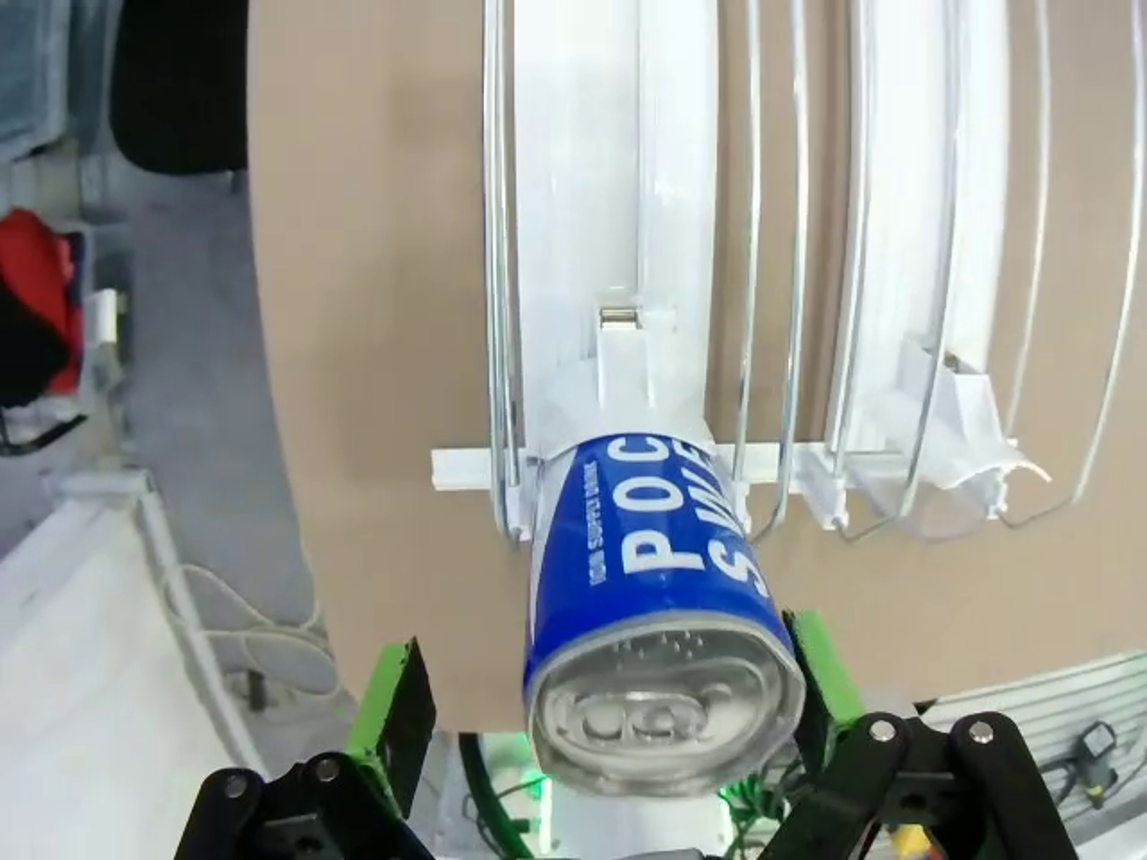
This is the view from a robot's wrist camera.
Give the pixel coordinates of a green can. I don't see any green can in this image.
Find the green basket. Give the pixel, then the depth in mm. There isn't a green basket in this view.
